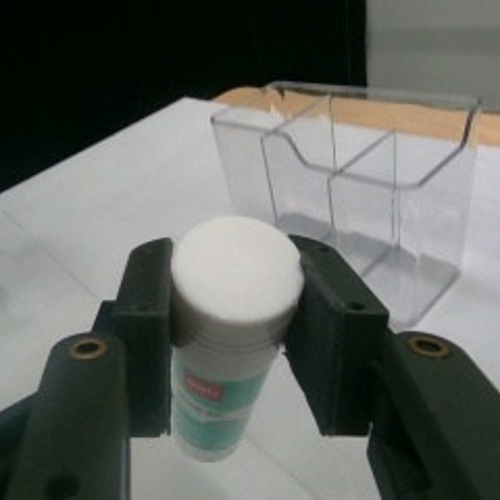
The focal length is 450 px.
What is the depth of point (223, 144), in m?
0.27
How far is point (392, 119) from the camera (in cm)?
24.1
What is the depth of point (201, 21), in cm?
117.8
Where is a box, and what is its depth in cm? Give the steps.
Position in the image: (392, 167)
Endpoints: (232, 196), (466, 215)
Size in pixels = √((466 - 232)² + (215 - 196)²) = 235 px
Physical size ≈ 12.8 cm
Depth = focal length × physical size / size in pixels = 450 × 12.8 / 235 = 24.5 cm
